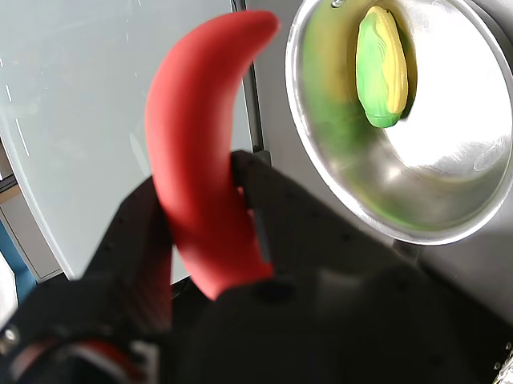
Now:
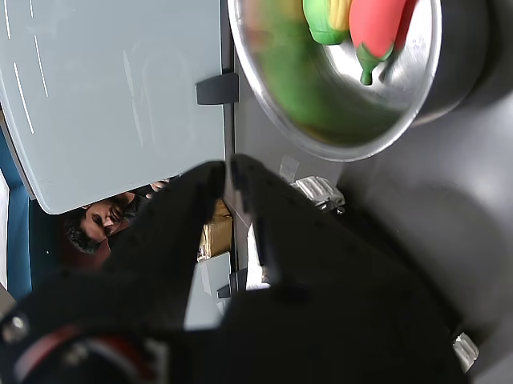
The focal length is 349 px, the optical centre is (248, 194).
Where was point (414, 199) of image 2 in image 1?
[468, 249]
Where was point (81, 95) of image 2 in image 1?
[118, 194]
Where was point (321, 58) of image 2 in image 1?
[375, 138]
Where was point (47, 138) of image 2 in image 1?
[88, 242]
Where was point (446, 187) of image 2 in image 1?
[496, 235]
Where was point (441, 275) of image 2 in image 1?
[496, 303]
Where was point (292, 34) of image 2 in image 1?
[348, 119]
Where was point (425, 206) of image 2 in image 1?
[478, 252]
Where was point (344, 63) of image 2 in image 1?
[396, 140]
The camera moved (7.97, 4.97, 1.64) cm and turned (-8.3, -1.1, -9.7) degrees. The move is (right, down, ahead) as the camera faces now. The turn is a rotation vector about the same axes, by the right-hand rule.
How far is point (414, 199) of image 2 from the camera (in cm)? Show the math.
Match in image 1: (468, 249)
Lens distortion: too large to triangulate
Depth ≈ 28.9 cm
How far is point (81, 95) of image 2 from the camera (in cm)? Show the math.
Match in image 1: (118, 194)
Lens distortion: too large to triangulate
Depth ≈ 44.5 cm
